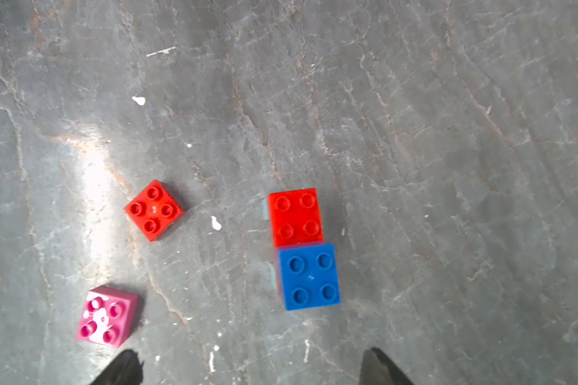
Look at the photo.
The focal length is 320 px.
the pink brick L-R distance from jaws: Left by 0.10m
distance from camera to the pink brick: 0.22m
